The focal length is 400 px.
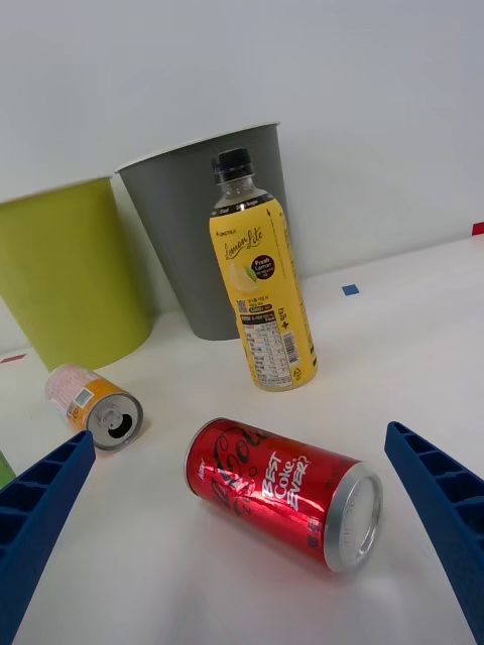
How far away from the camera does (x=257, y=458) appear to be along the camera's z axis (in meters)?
0.21

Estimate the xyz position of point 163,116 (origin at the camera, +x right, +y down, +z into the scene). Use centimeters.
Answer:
(-11.0, -29.6, 56.1)

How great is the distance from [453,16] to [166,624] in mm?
711

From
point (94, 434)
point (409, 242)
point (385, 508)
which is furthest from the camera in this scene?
point (409, 242)

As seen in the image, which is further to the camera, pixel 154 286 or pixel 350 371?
pixel 154 286

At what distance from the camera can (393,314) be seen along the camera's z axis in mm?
444

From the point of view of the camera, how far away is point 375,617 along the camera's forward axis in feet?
0.57

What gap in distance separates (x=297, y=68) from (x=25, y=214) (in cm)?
40.4

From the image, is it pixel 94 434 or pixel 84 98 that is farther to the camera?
pixel 84 98

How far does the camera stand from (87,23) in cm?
51.6

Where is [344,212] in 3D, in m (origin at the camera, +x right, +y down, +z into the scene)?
(0.162, -0.174, 0.617)

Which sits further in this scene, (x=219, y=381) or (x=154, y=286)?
(x=154, y=286)

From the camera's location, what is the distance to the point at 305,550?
0.19 m

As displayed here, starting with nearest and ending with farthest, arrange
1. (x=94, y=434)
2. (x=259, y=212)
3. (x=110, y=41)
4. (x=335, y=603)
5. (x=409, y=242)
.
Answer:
(x=335, y=603) < (x=259, y=212) < (x=94, y=434) < (x=110, y=41) < (x=409, y=242)

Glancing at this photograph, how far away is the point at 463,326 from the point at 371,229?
0.29m

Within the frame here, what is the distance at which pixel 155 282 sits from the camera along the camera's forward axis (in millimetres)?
655

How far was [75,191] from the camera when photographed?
0.47m

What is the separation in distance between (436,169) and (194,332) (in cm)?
43.6

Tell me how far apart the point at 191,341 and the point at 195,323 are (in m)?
0.03

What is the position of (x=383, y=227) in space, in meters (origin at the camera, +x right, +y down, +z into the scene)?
(0.227, -0.153, 0.626)

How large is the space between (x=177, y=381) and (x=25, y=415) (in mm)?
192

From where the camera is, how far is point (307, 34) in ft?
1.71

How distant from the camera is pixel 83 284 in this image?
0.50 m
